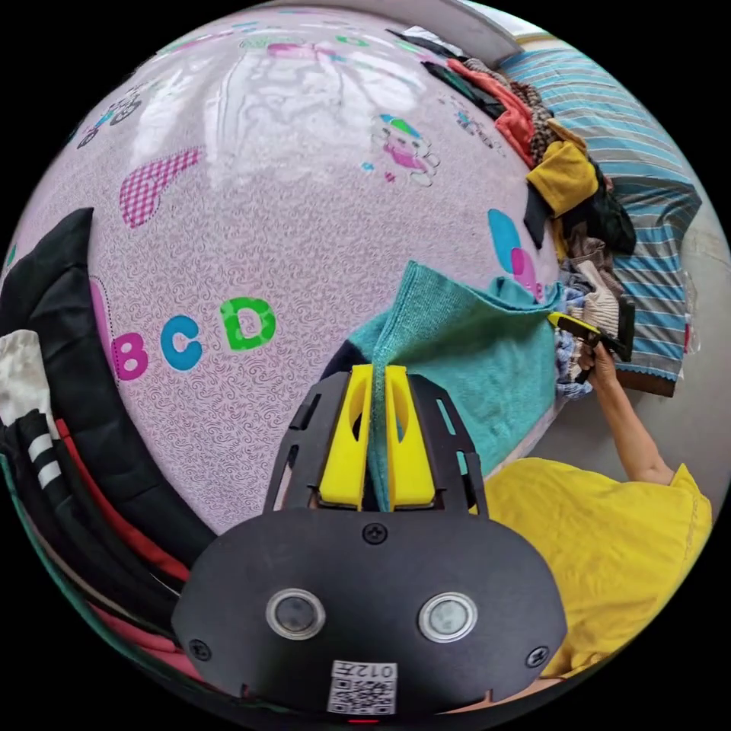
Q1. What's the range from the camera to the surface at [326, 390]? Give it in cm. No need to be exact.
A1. 10

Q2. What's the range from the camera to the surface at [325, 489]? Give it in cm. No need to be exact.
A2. 6

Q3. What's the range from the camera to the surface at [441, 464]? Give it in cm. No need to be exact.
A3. 7

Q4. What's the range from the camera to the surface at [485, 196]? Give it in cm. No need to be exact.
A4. 26

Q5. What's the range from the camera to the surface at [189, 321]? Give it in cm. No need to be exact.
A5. 12

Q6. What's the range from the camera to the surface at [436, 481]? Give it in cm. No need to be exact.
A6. 6

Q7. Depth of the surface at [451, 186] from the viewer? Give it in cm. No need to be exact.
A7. 22

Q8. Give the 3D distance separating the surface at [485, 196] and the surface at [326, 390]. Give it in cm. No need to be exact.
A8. 41

